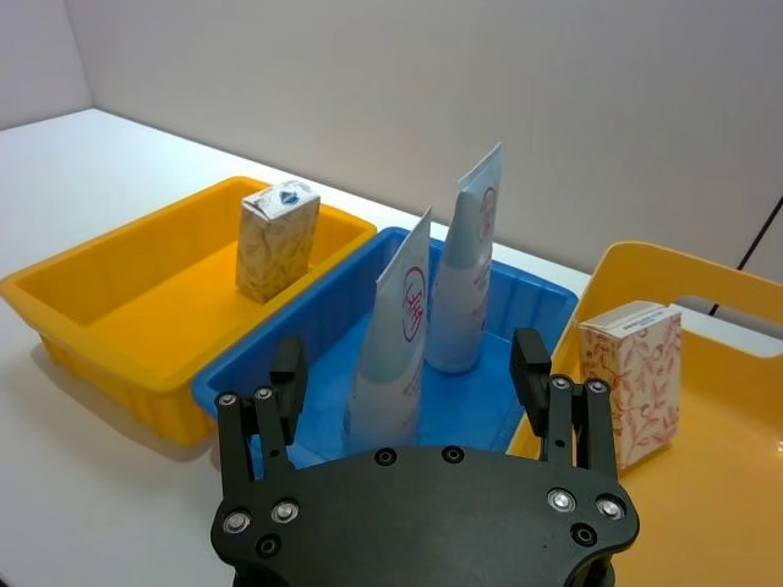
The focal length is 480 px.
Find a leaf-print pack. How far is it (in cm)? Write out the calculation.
Location: (631, 382)
Endpoints: (630, 302), (630, 466)
Apparent size = 466 − 302 = 164 px
Physical size ≈ 10.9 cm
Distance from the camera = focal length × physical size ÷ apparent size = 480 × 10.9 ÷ 164 = 31.9 cm
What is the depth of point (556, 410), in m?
0.14
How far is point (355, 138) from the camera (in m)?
0.58
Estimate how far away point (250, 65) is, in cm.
59.2
